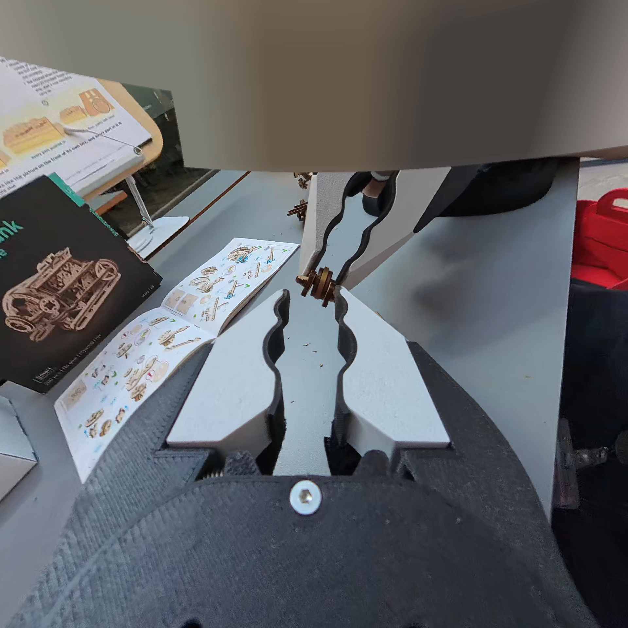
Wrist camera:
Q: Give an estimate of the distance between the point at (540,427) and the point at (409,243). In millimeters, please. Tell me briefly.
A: 184 mm or so.
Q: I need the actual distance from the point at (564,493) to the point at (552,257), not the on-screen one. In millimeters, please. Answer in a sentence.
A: The distance is about 195 mm.
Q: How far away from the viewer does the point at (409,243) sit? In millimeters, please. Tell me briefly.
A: Close to 265 mm.
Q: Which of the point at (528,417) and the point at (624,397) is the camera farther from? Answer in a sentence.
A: The point at (624,397), it's more distant.
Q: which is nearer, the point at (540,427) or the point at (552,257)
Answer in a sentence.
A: The nearer one is the point at (540,427).
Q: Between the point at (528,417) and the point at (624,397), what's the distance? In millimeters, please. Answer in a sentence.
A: It comes to 195 mm.
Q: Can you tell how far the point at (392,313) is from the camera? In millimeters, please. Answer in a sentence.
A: It's about 216 mm away.
